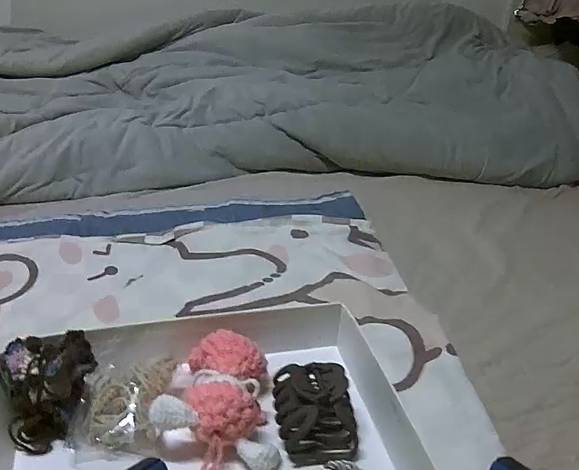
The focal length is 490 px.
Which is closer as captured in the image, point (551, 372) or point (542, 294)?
point (551, 372)

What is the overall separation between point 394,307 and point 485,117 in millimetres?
631

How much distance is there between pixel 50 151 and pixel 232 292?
0.464m

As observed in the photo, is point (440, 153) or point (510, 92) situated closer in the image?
point (440, 153)

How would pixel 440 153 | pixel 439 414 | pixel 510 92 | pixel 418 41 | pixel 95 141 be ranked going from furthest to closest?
pixel 418 41 > pixel 510 92 > pixel 440 153 > pixel 95 141 > pixel 439 414

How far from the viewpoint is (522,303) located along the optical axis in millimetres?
581

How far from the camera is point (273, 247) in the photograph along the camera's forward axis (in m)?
0.622

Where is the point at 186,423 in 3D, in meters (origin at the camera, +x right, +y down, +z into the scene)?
(-0.076, 0.132, 0.332)

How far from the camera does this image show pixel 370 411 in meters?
0.390

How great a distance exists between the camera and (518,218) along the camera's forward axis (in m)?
0.797

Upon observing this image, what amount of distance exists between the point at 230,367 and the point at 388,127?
63.6 centimetres

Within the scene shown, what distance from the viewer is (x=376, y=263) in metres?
0.596

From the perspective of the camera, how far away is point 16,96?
869mm

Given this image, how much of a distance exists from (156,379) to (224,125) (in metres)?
0.564

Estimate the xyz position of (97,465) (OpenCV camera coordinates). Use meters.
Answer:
(-0.154, 0.171, 0.334)

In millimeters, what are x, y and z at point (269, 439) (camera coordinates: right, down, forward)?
(-18, 160, 367)

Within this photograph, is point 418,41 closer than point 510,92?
No

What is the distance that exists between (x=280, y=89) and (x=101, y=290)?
519mm

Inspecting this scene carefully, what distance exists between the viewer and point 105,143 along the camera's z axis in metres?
0.797

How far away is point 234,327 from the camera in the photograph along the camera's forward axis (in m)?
0.444

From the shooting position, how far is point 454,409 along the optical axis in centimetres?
38.2

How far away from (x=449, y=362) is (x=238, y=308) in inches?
8.84

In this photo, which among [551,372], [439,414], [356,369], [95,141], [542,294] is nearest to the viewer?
[439,414]
